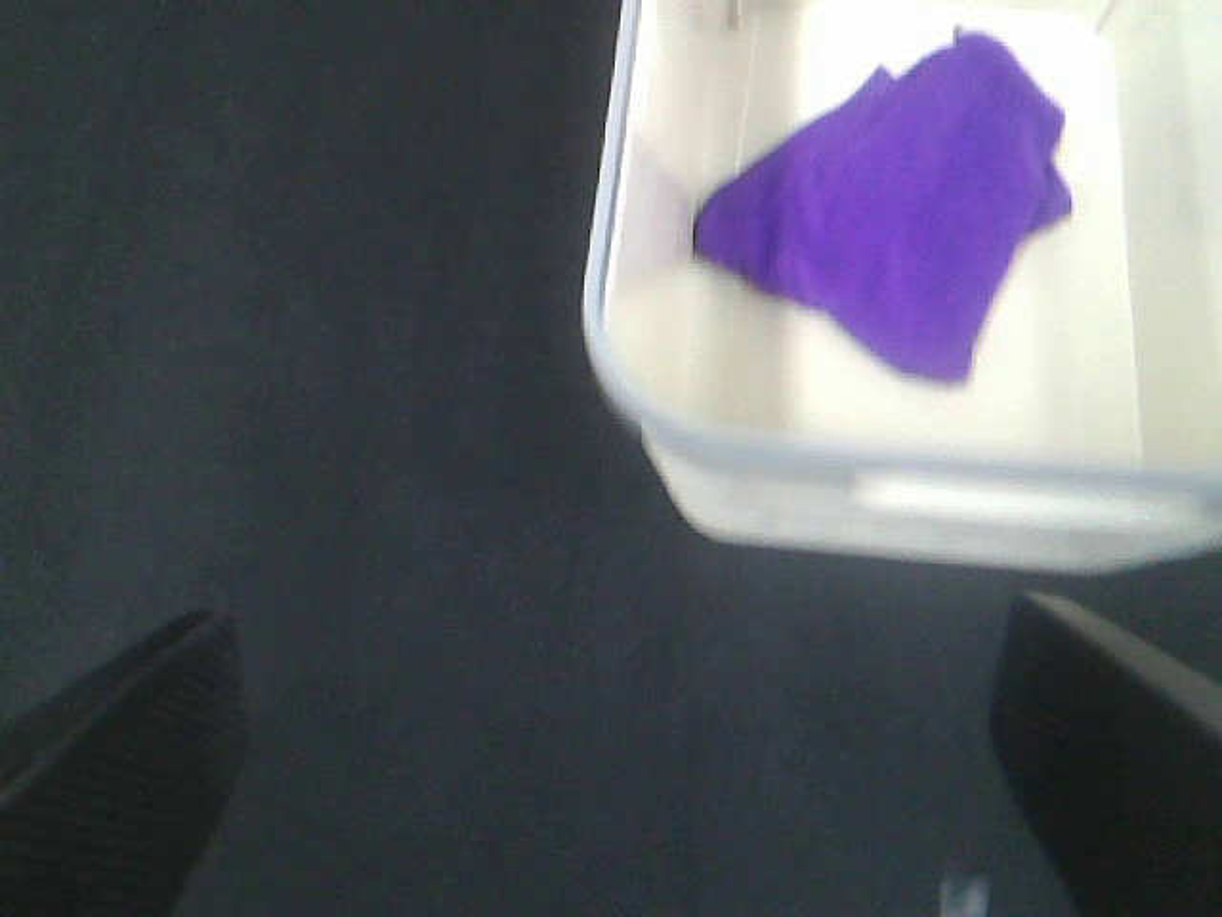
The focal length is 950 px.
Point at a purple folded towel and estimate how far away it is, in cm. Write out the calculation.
Position in the image: (898, 203)
Endpoints: (823, 310), (990, 36)
Span in the image = √((990 − 823)² + (310 − 36)²) = 321 px
Real span ≈ 16.6 cm
Distance = focal length × real span ÷ span in the image = 950 × 16.6 ÷ 321 = 49.1 cm
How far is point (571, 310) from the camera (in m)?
0.496
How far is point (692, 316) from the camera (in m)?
0.472
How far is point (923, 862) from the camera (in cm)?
40.1
